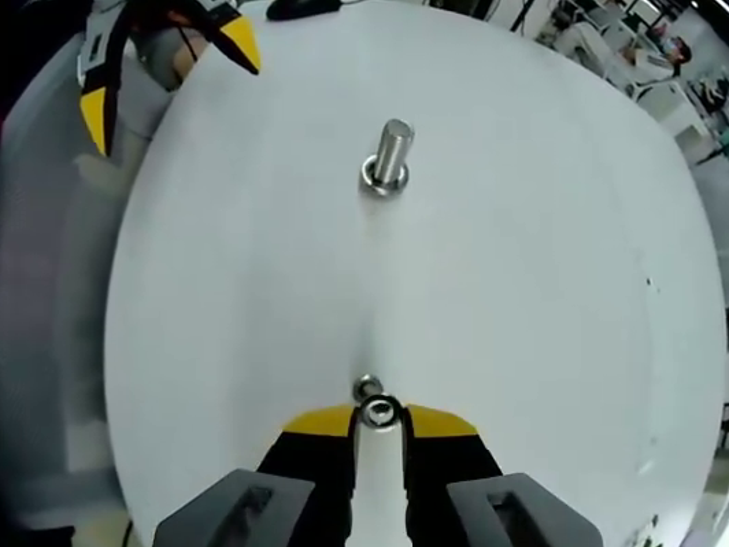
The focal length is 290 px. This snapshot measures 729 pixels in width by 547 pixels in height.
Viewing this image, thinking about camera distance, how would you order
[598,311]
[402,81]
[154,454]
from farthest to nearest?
[402,81], [598,311], [154,454]

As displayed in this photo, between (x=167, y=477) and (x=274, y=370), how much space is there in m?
0.14

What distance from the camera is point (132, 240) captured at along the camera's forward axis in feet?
0.63

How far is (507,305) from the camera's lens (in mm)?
211

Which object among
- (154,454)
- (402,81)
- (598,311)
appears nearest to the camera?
(154,454)

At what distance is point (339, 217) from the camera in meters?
0.21

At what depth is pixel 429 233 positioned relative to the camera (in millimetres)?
218

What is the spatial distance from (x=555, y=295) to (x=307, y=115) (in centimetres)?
27.7

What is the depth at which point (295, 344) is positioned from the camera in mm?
188

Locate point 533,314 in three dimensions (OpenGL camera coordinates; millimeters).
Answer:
(141, -33, -211)

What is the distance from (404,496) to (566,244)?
26.4 centimetres

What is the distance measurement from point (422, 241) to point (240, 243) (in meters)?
0.14

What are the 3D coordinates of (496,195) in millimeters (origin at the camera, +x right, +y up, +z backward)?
(118, 71, -236)

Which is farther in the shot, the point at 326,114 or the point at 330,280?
the point at 326,114

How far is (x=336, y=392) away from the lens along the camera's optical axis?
18.2 centimetres

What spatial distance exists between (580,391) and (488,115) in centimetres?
29.6

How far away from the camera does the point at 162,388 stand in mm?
167

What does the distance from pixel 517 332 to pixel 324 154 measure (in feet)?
0.70

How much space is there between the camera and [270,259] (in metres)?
0.20

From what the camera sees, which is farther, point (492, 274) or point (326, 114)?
point (326, 114)

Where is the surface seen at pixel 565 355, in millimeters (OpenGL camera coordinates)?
(177, -72, -205)

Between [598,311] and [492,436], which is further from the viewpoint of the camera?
[598,311]

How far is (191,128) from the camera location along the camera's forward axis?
0.736 feet
